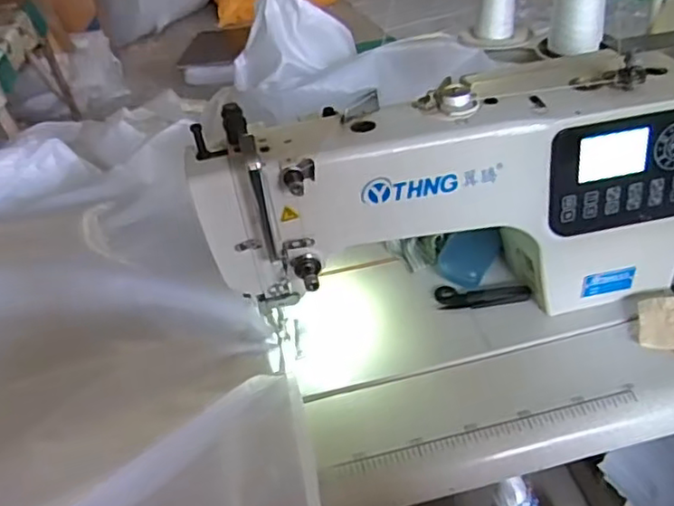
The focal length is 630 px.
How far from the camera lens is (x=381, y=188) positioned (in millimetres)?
542

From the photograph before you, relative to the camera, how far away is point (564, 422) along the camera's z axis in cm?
56.6

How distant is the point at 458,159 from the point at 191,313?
34.2 cm

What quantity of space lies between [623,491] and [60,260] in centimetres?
91.0

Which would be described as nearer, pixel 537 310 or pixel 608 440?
pixel 608 440

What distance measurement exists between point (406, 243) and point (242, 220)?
290 mm

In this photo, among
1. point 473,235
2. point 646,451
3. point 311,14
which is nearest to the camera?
point 473,235

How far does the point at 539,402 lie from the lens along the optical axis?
579 millimetres

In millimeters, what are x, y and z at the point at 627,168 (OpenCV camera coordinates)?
(260, -75, 557)

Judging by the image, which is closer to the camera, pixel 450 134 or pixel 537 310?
pixel 450 134

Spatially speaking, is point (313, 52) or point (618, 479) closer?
point (618, 479)

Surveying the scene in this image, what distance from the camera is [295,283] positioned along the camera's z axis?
1.879 feet

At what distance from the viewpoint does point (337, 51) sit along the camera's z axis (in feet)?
5.087

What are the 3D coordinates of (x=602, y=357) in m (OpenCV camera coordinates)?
(0.262, 0.103, 0.608)

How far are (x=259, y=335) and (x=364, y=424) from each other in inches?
6.73

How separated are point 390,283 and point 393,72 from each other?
82.2 cm

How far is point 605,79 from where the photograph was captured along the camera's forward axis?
56.5 centimetres

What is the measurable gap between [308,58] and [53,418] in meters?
1.154

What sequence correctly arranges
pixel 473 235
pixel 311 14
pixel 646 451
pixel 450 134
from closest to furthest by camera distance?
1. pixel 450 134
2. pixel 473 235
3. pixel 646 451
4. pixel 311 14

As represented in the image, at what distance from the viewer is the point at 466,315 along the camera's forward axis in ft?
2.210

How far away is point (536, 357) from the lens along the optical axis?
610mm

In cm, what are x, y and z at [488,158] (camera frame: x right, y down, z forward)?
(13.2, -8.1, 54.6)

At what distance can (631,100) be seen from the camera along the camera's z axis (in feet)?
1.783
